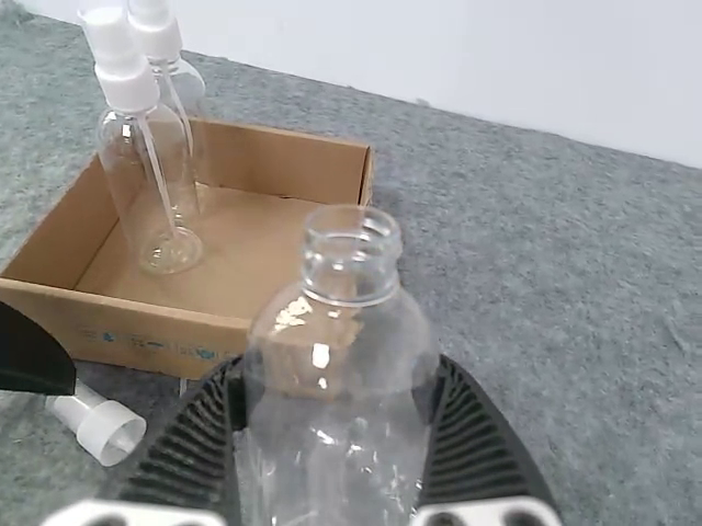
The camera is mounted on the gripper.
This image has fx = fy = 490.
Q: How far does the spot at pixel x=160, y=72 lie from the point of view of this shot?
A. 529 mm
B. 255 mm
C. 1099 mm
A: B.
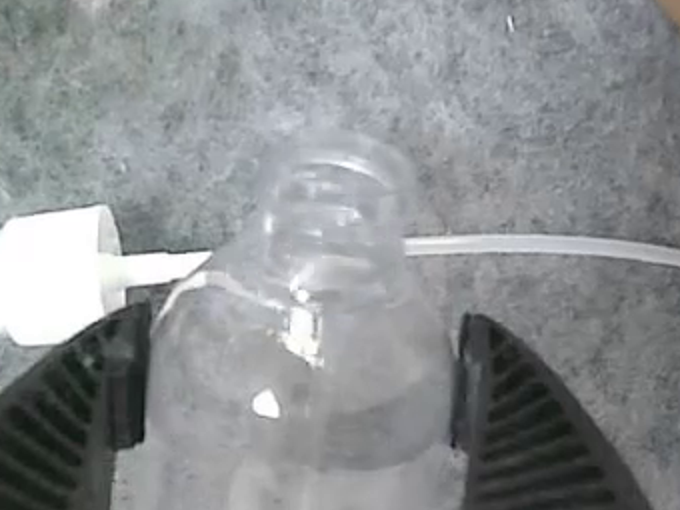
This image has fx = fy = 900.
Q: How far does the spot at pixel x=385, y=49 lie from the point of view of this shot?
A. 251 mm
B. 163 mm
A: B.
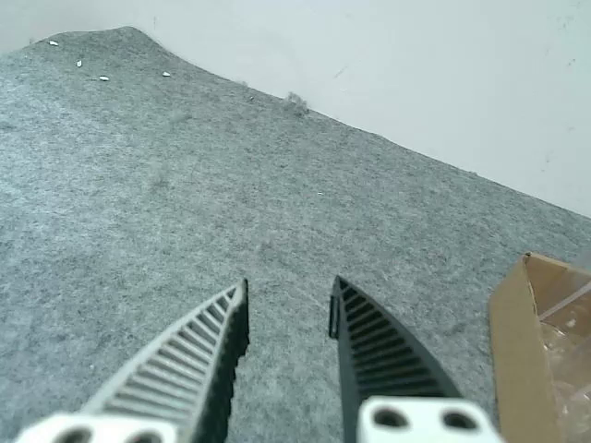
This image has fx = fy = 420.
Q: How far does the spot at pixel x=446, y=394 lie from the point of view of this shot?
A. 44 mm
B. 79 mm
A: B.
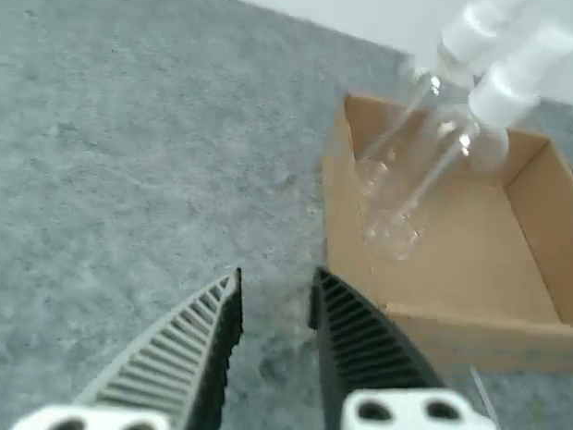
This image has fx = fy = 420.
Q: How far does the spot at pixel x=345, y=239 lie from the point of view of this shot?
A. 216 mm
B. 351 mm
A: A.
